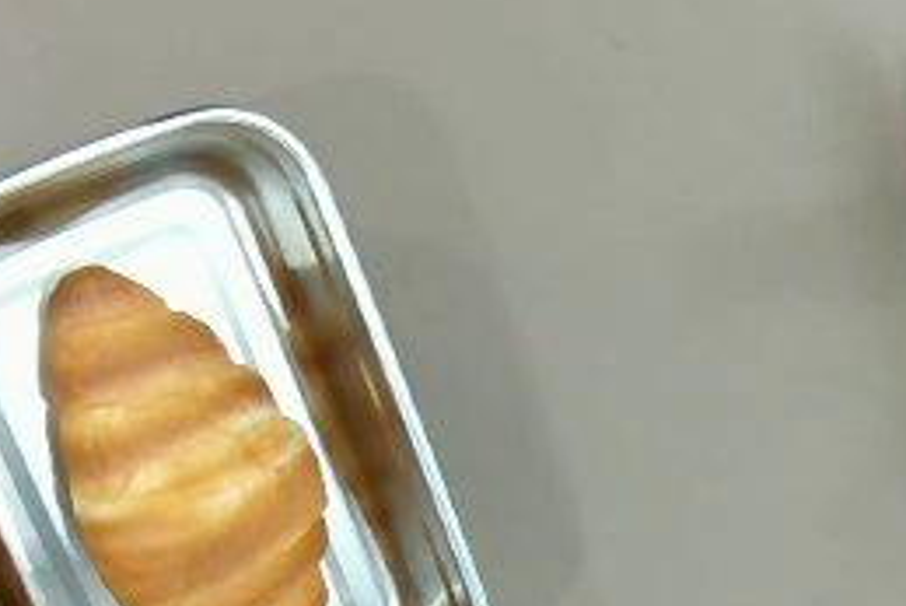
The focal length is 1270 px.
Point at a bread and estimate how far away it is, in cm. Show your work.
Position in the image: (194, 485)
Edges: (94, 570), (287, 425)
Size in pixels = √((287 - 94)² + (570 - 425)²) = 241 px
True size ≈ 6.6 cm
Depth = focal length · true size / size in pixels = 1270 · 6.6 / 241 = 34.8 cm
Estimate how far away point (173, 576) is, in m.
0.334
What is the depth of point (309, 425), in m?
0.376
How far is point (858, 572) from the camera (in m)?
0.463
